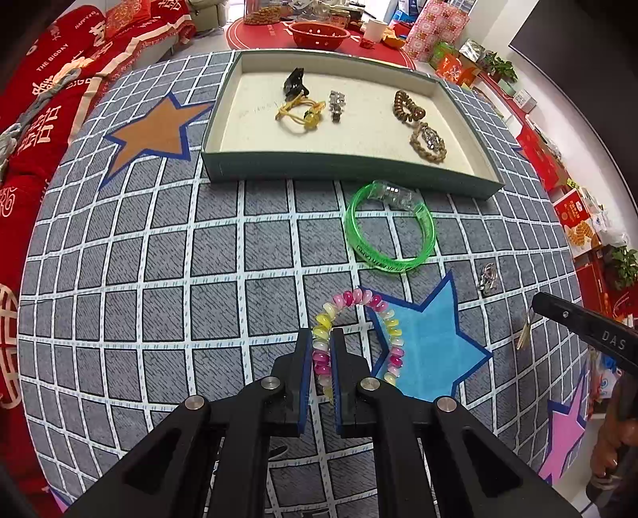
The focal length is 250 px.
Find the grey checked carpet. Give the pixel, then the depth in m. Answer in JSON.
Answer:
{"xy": [160, 279], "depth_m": 0.145}

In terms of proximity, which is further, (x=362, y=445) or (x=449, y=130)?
(x=449, y=130)

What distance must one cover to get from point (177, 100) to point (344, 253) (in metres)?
0.274

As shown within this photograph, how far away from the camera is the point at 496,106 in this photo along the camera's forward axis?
47.61 inches

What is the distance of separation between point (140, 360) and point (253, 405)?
11.8 centimetres

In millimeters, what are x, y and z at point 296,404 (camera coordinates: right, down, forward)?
(-8, 43, 72)

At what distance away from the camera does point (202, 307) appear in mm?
146

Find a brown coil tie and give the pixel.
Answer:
(408,106)

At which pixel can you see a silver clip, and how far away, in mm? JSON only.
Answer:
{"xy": [337, 104], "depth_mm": 216}

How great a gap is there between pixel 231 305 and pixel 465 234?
0.209 meters

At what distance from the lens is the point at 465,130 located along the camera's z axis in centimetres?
23.6

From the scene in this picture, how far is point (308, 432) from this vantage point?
13.2cm

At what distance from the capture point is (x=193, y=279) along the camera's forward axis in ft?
0.491

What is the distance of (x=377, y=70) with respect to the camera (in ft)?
0.809

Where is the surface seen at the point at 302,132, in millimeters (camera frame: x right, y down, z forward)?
(-18, -131, 202)

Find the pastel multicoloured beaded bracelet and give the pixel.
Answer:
(361, 339)

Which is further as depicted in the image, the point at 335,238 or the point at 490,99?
the point at 490,99

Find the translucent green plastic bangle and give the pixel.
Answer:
(389, 231)

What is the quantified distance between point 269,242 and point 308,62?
0.857 ft

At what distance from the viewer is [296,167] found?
0.171 m

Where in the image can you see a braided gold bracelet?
[429,142]

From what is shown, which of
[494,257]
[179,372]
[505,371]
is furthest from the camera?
[494,257]

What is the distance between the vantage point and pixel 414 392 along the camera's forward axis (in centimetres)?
15.1
